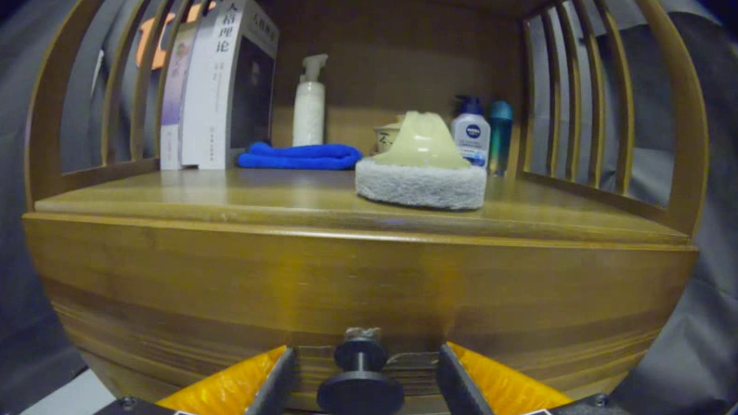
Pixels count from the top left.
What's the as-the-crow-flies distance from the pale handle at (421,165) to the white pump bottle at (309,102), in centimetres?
30.9

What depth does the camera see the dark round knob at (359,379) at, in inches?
3.9

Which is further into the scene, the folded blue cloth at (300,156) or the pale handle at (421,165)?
folded blue cloth

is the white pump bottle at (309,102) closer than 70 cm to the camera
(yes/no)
Yes.

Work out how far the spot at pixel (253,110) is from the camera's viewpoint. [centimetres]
36.2

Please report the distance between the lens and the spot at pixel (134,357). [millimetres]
136

